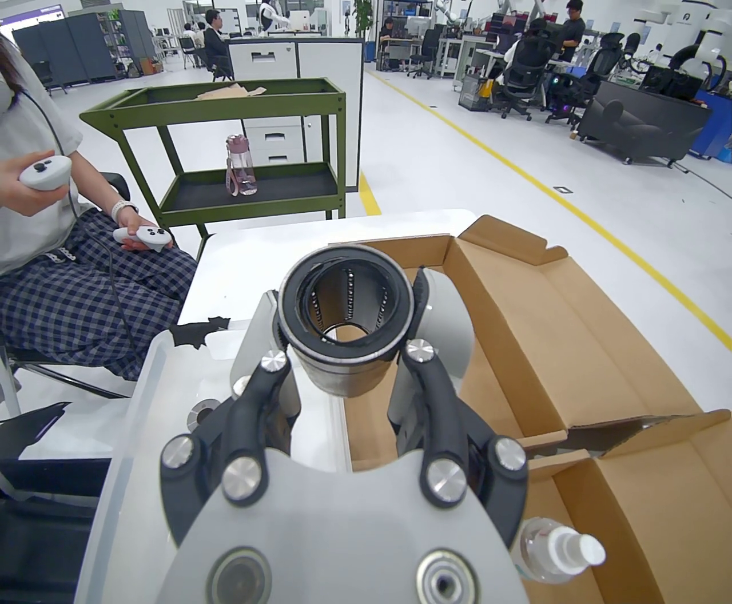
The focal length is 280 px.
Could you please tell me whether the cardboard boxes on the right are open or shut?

Open

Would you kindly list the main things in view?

Robot gripper, metal cylinder, cardboard boxes, spray or pump bottle, green cart, pink bottle, people, office chairs, white controllers

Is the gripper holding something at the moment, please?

Yes, it is.

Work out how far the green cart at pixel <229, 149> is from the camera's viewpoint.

approximately 998 mm

